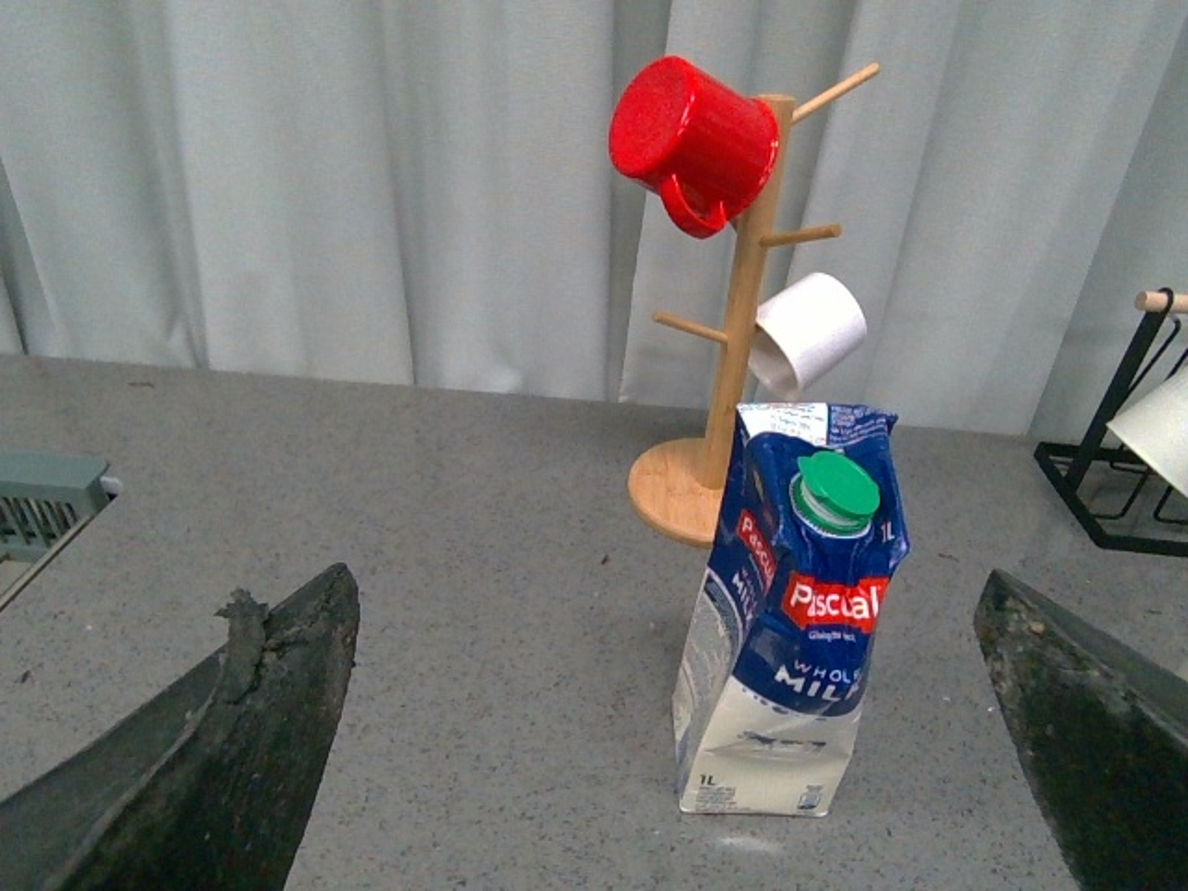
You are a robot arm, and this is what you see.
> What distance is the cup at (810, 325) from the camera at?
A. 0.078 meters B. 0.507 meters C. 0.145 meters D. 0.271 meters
B
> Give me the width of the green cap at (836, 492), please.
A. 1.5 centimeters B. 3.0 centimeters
B
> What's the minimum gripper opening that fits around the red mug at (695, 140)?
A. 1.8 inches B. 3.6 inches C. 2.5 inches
B
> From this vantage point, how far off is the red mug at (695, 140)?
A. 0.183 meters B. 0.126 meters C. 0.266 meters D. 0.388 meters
D
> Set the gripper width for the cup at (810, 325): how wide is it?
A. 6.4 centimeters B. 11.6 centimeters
A
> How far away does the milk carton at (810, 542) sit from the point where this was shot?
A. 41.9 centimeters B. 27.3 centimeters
B
